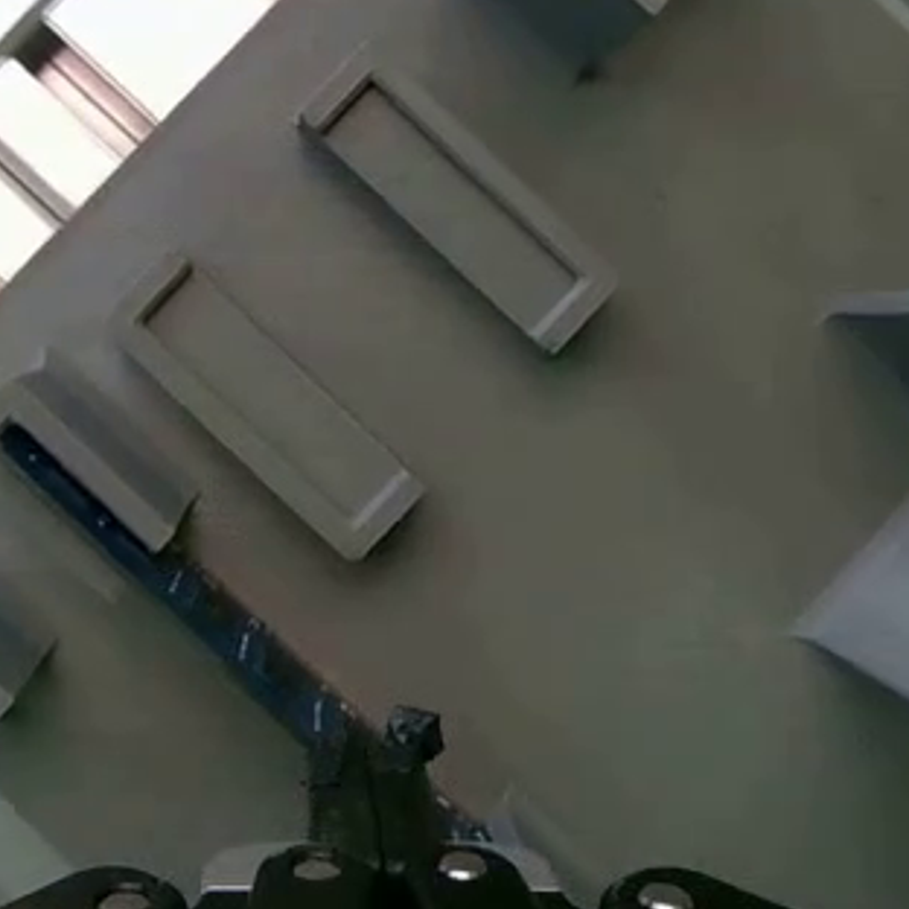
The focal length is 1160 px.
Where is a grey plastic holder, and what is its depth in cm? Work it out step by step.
Location: (374, 120)
Opposite edges: (333, 83), (589, 316)
Size in the image = √((589 - 333)² + (316 - 83)²) = 346 px
True size ≈ 5.7 cm
Distance = focal length · true size / size in the image = 1160 · 5.7 / 346 = 19.1 cm
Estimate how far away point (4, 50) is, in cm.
20.8
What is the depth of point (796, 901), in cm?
20.2
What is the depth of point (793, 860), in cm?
20.2
